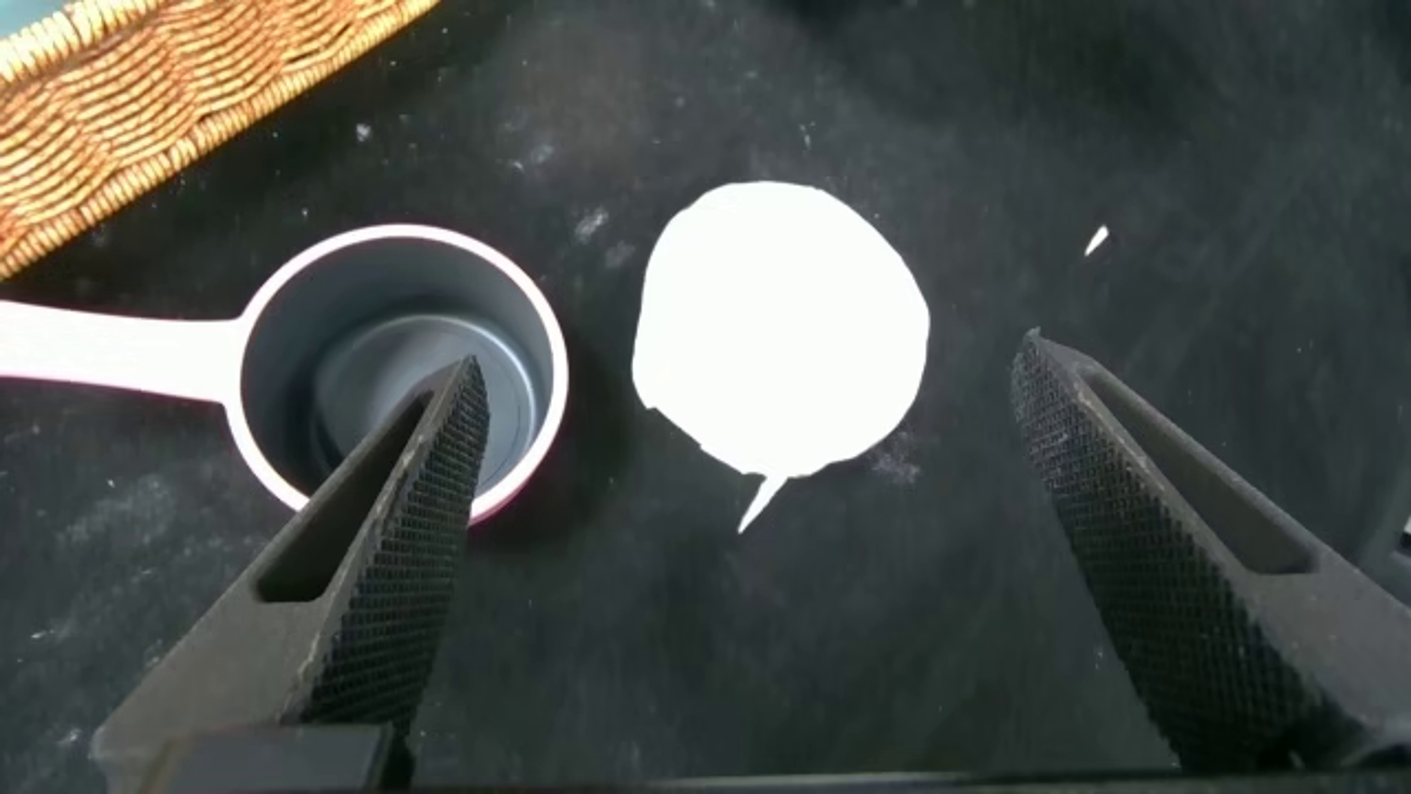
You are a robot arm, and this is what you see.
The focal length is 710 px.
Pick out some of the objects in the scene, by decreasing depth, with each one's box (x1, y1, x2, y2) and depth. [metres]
white paper piece: [633, 183, 928, 532]; 0.244 m
wicker basket: [0, 0, 437, 278]; 0.201 m

